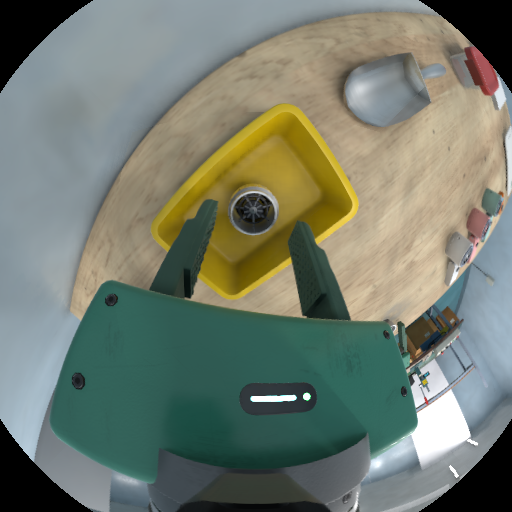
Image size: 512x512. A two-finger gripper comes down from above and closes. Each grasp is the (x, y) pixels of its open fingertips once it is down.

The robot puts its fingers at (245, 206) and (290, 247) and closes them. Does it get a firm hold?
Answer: No

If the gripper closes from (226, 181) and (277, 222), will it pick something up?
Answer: Yes

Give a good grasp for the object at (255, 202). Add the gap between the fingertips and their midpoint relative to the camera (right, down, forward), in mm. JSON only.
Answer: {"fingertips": [[218, 209], [285, 199]], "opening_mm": 68, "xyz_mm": [-4, -52, 178]}

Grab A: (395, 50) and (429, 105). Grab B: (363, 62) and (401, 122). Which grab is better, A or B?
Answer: B

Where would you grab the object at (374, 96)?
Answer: [[361, 61], [399, 124]]

